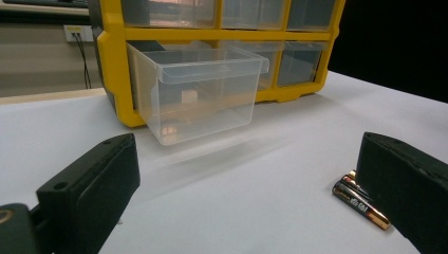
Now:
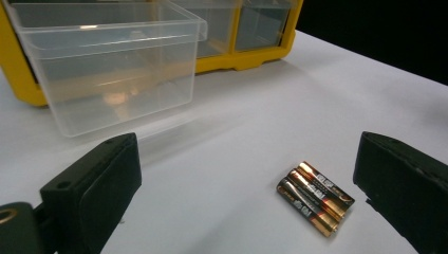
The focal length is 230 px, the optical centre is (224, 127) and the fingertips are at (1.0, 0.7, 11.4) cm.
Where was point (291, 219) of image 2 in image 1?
[348, 215]
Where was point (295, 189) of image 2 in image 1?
[350, 189]
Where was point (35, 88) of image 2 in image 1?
[133, 113]
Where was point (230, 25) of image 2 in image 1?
[273, 65]
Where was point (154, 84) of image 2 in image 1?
[214, 111]
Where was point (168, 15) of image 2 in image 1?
[232, 56]
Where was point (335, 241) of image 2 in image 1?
[394, 233]
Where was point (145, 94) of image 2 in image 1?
[207, 119]
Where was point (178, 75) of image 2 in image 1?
[238, 103]
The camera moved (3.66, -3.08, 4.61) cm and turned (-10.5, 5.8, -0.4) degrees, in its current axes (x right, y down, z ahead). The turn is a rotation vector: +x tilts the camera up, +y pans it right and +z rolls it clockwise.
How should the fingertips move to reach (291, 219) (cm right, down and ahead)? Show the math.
Match in image 1: (348, 215)
Lens distortion: small
Corrected for the turn = (348, 215) rotated by (10.5, -5.8, 0.4) degrees = (314, 167)
Shift in y = 167 - 219 = -52 px
Pixels from centre = 167 - 127 = 40 px
Depth = (focal length * move down - pixels from centre * move ahead) / shift = (230 * (-3.08) - 40 * 4.61) / (-52) = (-708.4 - 184.4) / (-52) = -892.8 / (-52) = 17.2 cm
Right of the camera = (x - centre x) * depth / focal length = (291 - 224) * 17.2 / 230 = 5.0 cm
Down from the camera = (y - centre y) * depth / focal length = (219 - 127) * 17.2 / 230 = 6.9 cm
Offset = (right, down, depth) - fingertips = (5.0, 6.9, 17.2) - (1.0, 0.7, 11.4) = (4.0, 6.2, 5.8) cm
Would closing now pinch that exact spot? no
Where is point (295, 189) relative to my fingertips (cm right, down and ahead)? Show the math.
Match in image 1: (350, 189)
Lens distortion: small
Corrected for the turn = (350, 189) rotated by (10.5, -5.8, 0.4) degrees = (318, 144)
Shift in y = 144 - 189 = -45 px
Pixels from centre = 144 - 127 = 17 px
Depth = (focal length * move down - pixels from centre * move ahead) / shift = (230 * (-3.08) - 17 * 4.61) / (-45) = (-708.4 - 78.37) / (-45) = -786.77 / (-45) = 17.5 cm
Right of the camera = (x - centre x) * depth / focal length = (295 - 224) * 17.5 / 230 = 5.4 cm
Down from the camera = (y - centre y) * depth / focal length = (189 - 127) * 17.5 / 230 = 4.7 cm
Offset = (right, down, depth) - fingertips = (5.4, 4.7, 17.5) - (1.0, 0.7, 11.4) = (4.4, 4.0, 6.1) cm
Would closing now pinch that exact spot? no
